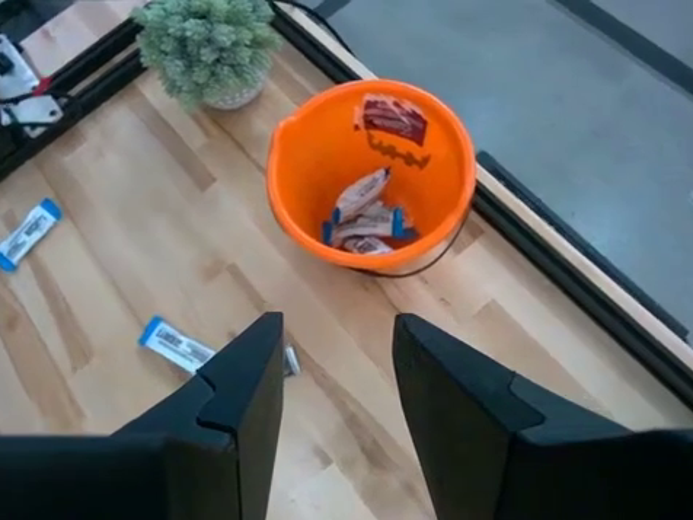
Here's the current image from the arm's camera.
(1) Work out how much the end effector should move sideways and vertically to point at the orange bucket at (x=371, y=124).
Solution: right 5.2cm / up 1.6cm
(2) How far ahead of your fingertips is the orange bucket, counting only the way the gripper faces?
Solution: 37.2cm
